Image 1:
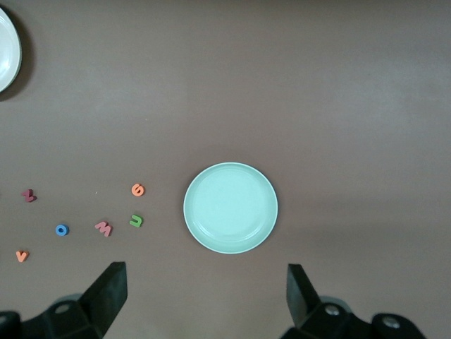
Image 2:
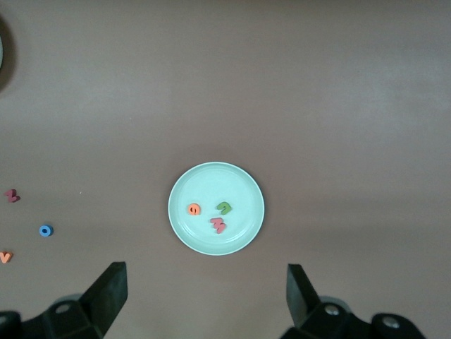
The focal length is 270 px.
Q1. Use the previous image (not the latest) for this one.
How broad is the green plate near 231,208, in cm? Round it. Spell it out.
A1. Twenty centimetres

